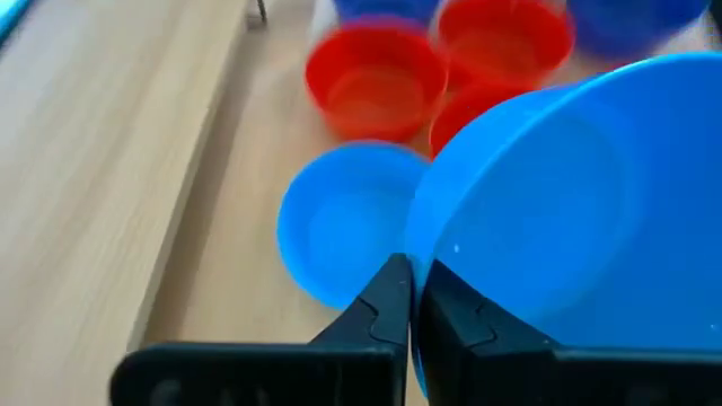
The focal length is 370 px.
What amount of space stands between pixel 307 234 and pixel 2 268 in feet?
0.632

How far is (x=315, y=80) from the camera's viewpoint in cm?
31.9

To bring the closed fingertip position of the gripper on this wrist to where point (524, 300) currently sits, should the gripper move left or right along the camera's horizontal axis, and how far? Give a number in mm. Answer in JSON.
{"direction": "right", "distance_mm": 54}

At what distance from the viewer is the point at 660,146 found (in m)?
0.121

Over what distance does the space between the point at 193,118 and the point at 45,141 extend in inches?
4.51

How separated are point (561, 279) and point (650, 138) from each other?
0.061 meters

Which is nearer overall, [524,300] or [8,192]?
[524,300]

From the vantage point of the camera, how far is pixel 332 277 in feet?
0.816

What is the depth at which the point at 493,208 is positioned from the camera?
0.131 m

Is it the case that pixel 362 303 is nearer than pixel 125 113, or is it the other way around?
pixel 362 303

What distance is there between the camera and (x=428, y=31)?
0.365 m

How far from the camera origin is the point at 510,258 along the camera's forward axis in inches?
5.56

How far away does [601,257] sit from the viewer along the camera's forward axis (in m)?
0.143

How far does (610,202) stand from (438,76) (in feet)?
0.703

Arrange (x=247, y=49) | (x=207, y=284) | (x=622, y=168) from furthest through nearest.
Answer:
(x=247, y=49), (x=207, y=284), (x=622, y=168)

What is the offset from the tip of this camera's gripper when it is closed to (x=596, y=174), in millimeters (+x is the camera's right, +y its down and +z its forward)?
(74, -31, 23)

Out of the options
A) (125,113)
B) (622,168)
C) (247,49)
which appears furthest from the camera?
(247,49)

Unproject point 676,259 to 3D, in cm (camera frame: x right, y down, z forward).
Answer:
(11.3, 1.9, 13.1)

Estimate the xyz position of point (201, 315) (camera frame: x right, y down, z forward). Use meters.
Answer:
(-0.109, 0.073, 0.243)

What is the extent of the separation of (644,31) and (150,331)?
0.529 meters

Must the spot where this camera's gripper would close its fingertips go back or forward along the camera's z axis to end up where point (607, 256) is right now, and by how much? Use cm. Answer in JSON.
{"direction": "forward", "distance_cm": 3.3}

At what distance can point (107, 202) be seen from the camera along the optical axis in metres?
0.255

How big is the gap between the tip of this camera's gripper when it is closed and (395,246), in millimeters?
154

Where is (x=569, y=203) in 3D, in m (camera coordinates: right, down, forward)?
(0.077, -0.001, 0.136)

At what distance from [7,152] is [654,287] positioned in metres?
0.415

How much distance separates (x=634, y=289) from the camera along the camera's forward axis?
0.137 metres

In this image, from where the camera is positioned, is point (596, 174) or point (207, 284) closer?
point (596, 174)
